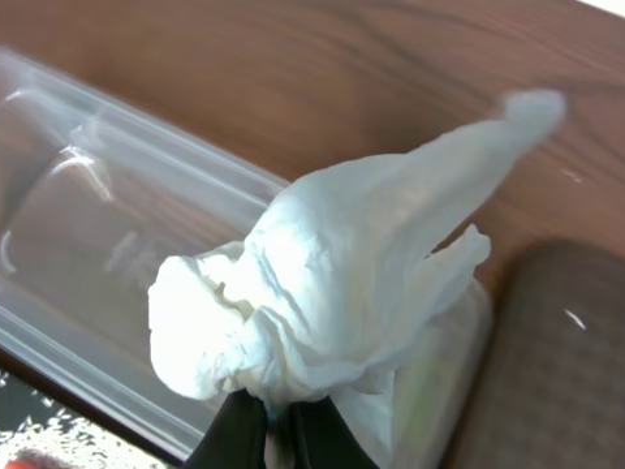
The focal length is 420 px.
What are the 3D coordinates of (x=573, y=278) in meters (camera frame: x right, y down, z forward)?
(0.182, 0.031, 0.310)

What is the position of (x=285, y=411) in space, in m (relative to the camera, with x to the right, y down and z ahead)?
(-0.005, 0.033, 0.079)

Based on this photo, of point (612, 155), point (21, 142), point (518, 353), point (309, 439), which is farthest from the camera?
point (612, 155)

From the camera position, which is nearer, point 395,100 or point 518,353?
point 518,353

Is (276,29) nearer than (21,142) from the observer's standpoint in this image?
No

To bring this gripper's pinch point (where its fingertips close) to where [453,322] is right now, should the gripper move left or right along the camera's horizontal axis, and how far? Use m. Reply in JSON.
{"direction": "right", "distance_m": 0.105}

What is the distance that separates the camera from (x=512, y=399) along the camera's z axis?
0.28m

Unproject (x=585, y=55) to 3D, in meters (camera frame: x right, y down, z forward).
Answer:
(0.229, -0.151, 0.373)

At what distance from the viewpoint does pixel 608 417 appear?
11.17 inches

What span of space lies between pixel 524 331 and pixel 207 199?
241mm

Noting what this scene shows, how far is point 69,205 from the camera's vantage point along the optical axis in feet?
1.01

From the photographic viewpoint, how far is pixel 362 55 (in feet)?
1.19

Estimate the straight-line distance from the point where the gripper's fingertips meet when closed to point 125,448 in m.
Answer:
0.22

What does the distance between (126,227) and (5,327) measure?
4.82 inches

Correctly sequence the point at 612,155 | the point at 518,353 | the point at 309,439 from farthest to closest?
the point at 612,155
the point at 518,353
the point at 309,439

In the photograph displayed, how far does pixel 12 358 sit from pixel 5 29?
0.29m

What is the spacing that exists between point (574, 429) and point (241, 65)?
0.36 meters

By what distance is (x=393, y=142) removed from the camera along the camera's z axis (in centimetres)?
34.0

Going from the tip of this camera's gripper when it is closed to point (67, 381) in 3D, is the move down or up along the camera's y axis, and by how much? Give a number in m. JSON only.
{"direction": "down", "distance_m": 0.034}

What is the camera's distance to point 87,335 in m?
0.28

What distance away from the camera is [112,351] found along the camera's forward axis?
278mm

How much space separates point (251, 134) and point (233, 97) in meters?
0.04

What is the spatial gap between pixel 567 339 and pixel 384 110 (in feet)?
0.69

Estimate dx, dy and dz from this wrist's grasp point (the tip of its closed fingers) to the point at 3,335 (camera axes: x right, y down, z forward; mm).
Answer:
(-142, 15, 98)

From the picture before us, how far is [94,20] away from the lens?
365 millimetres

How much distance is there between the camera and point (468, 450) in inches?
10.74

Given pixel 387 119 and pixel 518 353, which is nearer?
pixel 518 353
